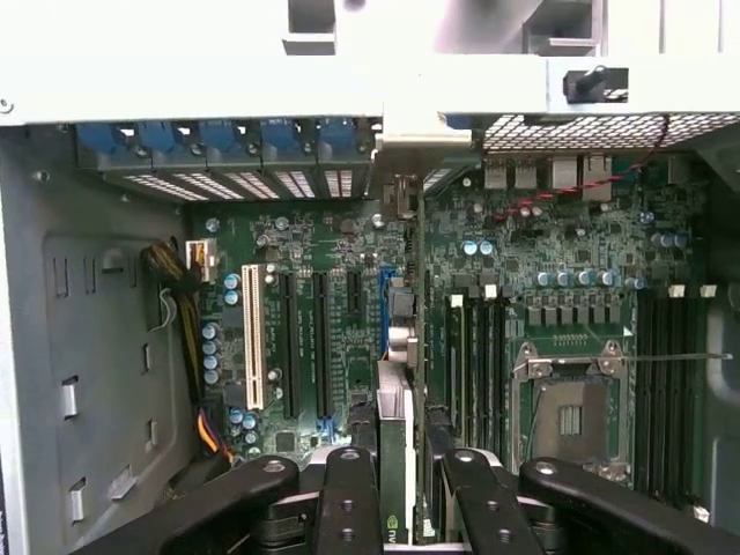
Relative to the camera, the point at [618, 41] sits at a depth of 30 cm.
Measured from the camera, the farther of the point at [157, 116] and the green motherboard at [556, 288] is the green motherboard at [556, 288].
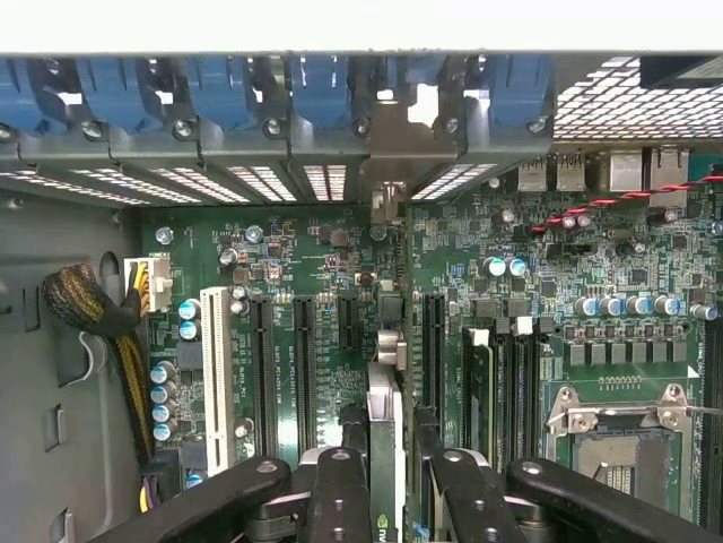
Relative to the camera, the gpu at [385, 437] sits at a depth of 13 cm.
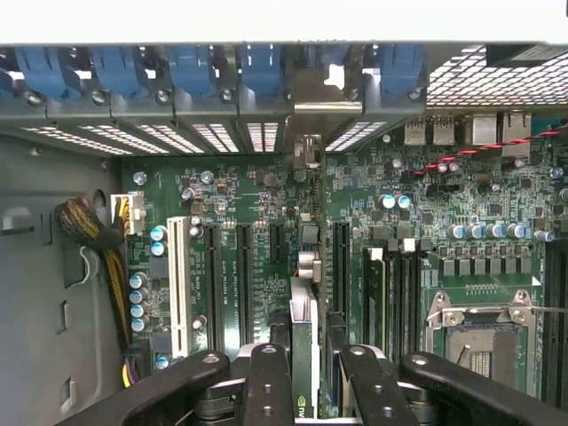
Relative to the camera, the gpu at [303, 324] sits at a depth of 13 cm.
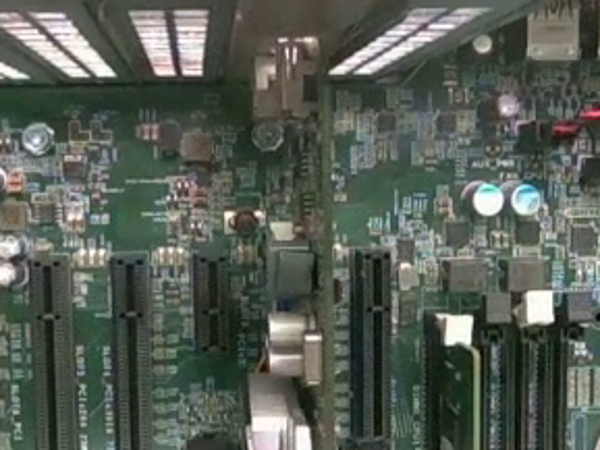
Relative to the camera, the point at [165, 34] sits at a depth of 13 cm.
